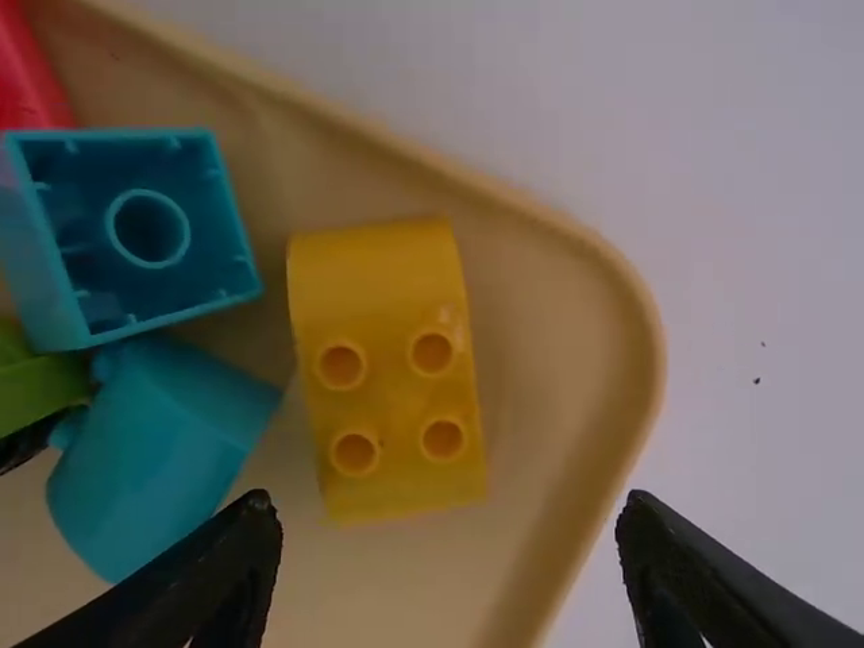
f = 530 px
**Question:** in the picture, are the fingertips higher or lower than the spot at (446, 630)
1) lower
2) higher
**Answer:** 2) higher

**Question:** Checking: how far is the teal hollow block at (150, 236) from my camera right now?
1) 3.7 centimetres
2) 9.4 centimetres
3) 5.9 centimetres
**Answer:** 2) 9.4 centimetres

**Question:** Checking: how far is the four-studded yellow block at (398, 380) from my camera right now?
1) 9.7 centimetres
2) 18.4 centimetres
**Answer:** 1) 9.7 centimetres

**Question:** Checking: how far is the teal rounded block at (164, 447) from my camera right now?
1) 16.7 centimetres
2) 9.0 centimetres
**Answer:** 2) 9.0 centimetres

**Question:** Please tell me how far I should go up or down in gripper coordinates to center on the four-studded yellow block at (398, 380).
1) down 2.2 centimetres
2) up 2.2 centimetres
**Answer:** 2) up 2.2 centimetres

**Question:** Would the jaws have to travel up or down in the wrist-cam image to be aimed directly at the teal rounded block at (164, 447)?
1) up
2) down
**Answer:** 1) up

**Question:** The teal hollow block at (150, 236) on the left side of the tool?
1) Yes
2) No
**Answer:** 1) Yes

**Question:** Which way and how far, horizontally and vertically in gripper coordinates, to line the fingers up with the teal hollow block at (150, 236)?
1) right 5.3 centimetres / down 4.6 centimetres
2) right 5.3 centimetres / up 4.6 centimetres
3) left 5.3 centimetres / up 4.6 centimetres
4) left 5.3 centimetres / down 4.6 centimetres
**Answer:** 3) left 5.3 centimetres / up 4.6 centimetres

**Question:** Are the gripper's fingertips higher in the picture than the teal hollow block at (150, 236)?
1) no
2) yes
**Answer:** 1) no

